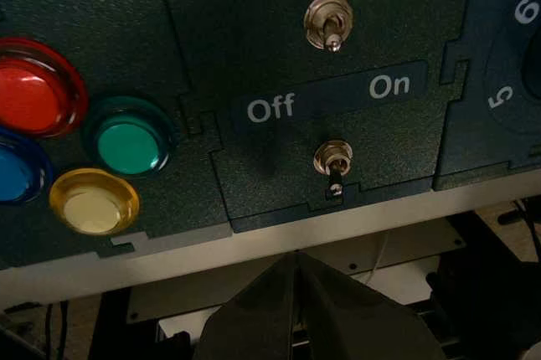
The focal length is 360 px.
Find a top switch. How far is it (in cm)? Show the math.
Location: (329, 23)
Edges: (304, 26), (352, 26)
Apparent size = 352 − 304 = 48 px
Actual size ≈ 1.7 cm
Distance = focal length × actual size / apparent size = 360 × 1.7 / 48 = 12.8 cm
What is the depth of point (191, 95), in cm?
12.9
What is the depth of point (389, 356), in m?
0.07
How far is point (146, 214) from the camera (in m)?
0.16
